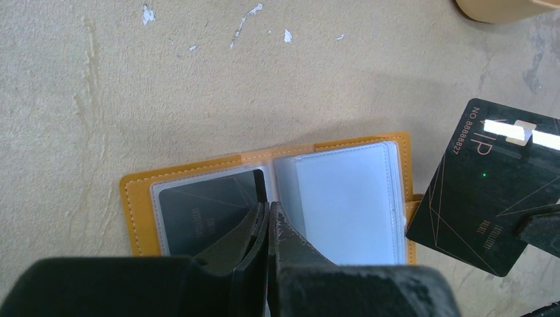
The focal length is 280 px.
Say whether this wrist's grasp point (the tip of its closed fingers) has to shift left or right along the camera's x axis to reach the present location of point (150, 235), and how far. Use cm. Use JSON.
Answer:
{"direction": "left", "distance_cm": 5.3}

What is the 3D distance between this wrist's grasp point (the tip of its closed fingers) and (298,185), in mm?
20

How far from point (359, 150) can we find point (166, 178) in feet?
0.327

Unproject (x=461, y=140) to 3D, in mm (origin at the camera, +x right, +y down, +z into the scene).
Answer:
(91, -11, 145)

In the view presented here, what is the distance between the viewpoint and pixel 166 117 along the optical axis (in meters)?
0.133

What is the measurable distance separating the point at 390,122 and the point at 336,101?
0.048m

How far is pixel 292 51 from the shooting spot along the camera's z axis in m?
0.160

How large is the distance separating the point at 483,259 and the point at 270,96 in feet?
0.477

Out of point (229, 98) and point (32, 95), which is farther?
point (229, 98)

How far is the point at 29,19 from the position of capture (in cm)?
11.0

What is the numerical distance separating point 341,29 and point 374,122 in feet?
0.206

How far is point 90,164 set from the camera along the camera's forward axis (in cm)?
12.1

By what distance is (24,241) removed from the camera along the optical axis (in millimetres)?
113

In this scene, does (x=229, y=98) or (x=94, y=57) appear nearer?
(x=94, y=57)

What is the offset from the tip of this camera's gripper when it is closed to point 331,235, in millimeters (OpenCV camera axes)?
(33, 15, 5)

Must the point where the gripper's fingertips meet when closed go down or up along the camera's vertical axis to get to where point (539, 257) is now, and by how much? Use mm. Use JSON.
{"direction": "down", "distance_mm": 81}

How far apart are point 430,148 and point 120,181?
0.208 m

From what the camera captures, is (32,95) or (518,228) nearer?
(32,95)

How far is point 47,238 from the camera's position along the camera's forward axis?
116mm

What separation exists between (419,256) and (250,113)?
0.175 metres

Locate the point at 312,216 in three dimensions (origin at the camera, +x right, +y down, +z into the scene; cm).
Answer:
(1.5, 2.9, 15.0)

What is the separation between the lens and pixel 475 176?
0.478 feet

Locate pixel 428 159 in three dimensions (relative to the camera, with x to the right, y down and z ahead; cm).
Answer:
(11.2, -0.1, 21.8)

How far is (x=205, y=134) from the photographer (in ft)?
0.466

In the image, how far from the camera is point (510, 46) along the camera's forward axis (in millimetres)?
257
